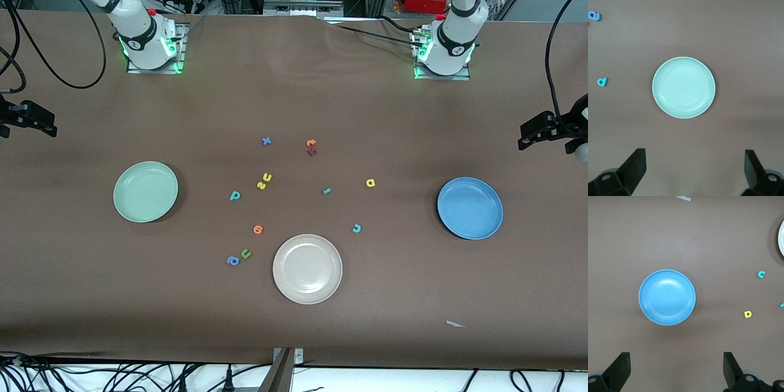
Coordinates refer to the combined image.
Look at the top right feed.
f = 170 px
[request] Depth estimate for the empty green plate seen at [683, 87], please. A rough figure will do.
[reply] Looks like 22 in.
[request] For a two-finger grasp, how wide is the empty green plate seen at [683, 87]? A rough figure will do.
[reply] Probably around 8 in.
